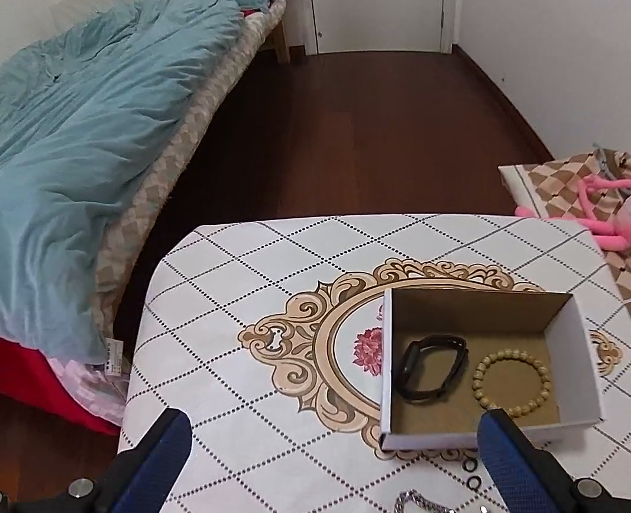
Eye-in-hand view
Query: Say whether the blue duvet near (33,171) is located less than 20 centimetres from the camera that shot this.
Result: no
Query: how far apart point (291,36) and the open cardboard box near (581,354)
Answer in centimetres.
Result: 234.2 centimetres
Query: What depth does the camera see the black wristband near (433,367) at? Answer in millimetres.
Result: 311 millimetres
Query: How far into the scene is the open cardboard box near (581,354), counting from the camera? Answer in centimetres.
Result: 24.1 centimetres
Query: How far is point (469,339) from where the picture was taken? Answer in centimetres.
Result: 32.4 centimetres
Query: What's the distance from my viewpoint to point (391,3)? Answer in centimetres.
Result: 180.5 centimetres
